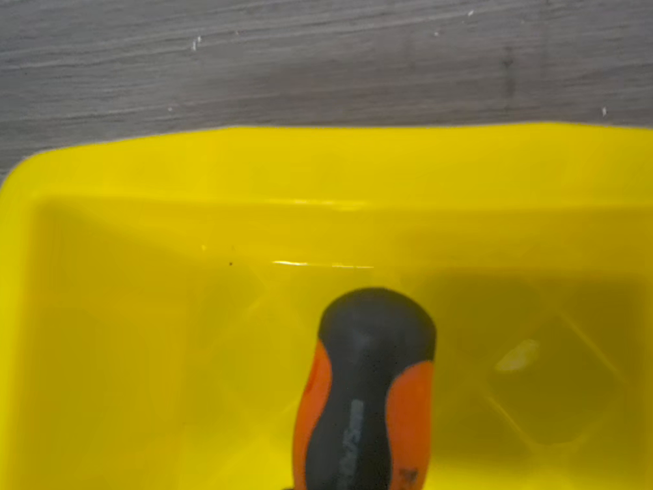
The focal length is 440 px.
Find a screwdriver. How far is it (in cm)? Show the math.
Pixel: (362, 423)
Opposite edges: (293, 477), (422, 484)
Apparent span = √((422 - 293)² + (484 - 477)²) = 129 px
True span ≈ 2.2 cm
Depth = focal length · true span / apparent span = 440 · 2.2 / 129 = 7.5 cm
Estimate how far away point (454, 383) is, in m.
0.145
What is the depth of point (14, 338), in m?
0.092
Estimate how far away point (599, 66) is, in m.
0.150
